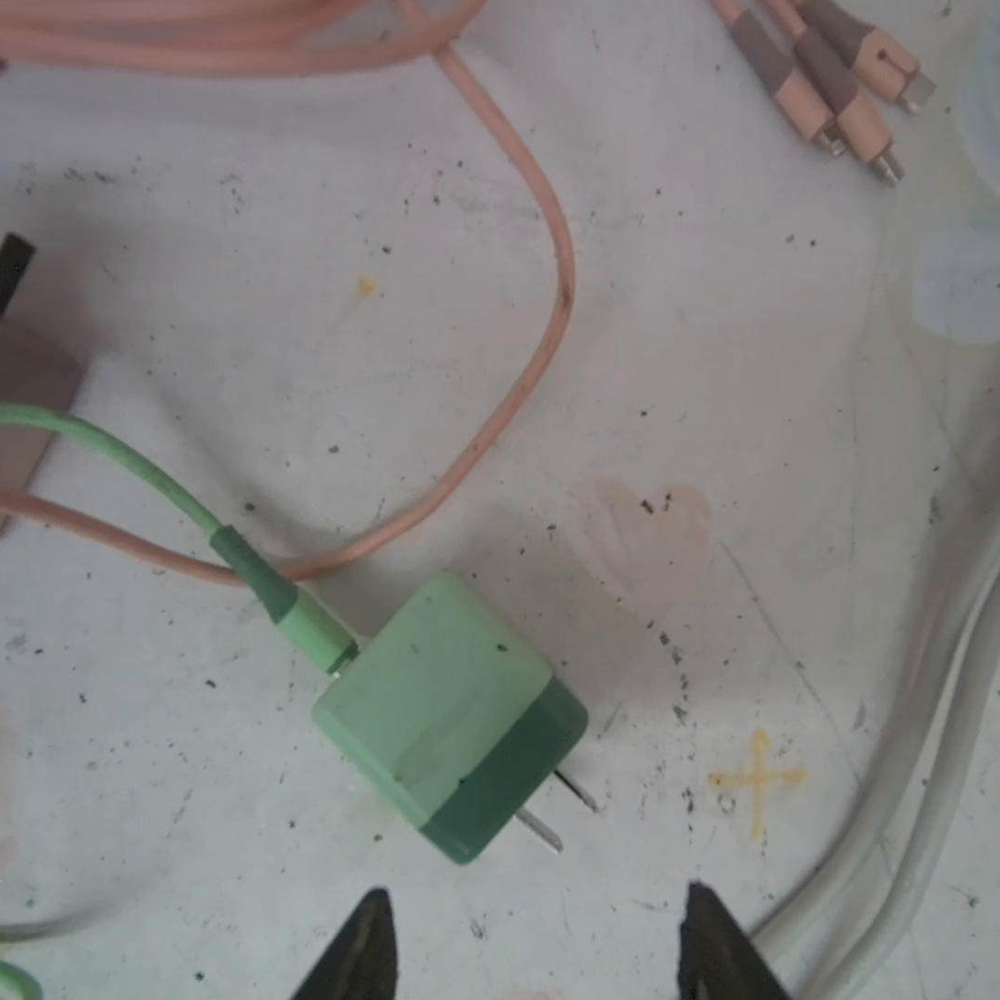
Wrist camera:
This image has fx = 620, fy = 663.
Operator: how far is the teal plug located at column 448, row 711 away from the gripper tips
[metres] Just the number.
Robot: 0.042
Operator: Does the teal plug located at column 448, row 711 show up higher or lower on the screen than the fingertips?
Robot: higher
